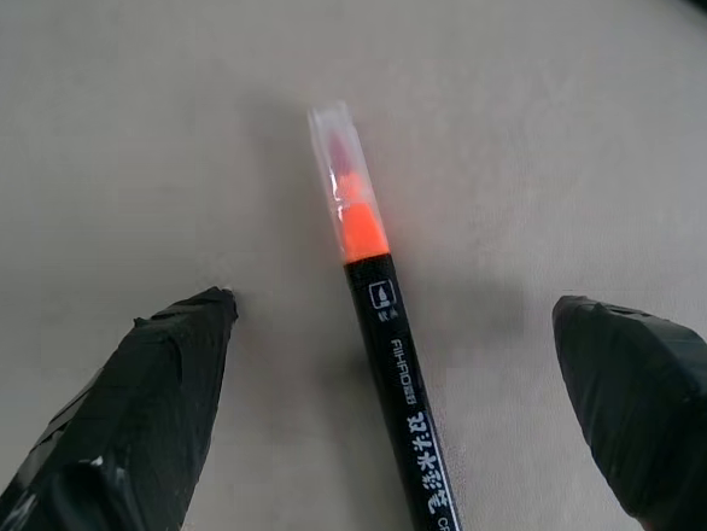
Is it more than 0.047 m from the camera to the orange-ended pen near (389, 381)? Yes
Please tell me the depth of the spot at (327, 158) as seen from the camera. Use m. 0.106
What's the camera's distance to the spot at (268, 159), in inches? 4.2
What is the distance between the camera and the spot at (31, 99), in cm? 10.5
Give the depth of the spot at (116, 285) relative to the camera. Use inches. 4.0
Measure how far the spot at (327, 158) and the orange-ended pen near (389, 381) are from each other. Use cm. 5.0
